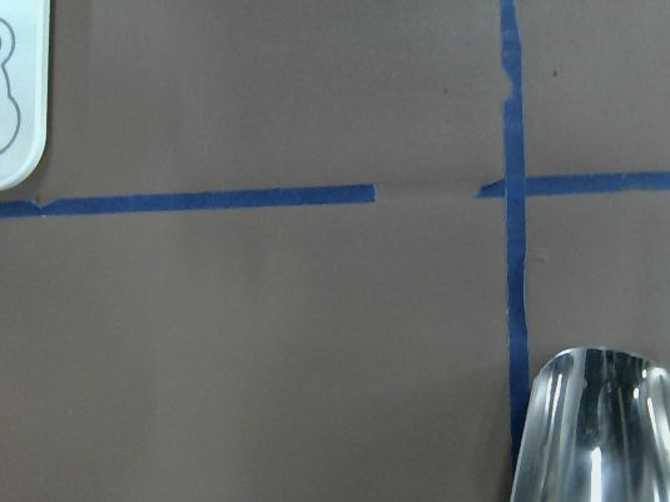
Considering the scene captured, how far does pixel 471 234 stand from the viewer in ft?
0.97

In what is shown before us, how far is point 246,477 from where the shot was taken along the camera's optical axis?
12.37 inches

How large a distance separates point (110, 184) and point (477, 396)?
23.1 cm

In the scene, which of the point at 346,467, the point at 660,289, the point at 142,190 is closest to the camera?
the point at 660,289

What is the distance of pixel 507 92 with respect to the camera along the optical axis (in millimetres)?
294

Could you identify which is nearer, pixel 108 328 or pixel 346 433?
pixel 346 433

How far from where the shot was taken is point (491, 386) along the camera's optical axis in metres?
0.29

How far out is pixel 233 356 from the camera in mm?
317

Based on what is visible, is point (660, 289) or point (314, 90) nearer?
point (660, 289)

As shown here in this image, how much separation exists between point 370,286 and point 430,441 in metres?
0.09

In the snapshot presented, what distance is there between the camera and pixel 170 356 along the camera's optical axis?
323mm

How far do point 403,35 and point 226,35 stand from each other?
0.317 feet

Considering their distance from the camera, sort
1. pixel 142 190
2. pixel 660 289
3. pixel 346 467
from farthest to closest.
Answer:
pixel 142 190 → pixel 346 467 → pixel 660 289

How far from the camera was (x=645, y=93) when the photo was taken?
28.2 cm

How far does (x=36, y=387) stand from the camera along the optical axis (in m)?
0.34

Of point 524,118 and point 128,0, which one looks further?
point 128,0

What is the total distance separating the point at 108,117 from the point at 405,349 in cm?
20.9

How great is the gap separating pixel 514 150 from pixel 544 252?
0.05 metres

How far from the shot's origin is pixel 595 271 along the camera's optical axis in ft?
0.94

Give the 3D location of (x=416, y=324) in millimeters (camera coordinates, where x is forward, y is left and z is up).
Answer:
(300, -43, -39)

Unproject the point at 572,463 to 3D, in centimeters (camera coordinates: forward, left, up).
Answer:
(28.0, -11.8, -10.6)

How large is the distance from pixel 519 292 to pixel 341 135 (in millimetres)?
124

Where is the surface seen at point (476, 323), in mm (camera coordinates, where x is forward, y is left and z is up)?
(295, -73, -37)
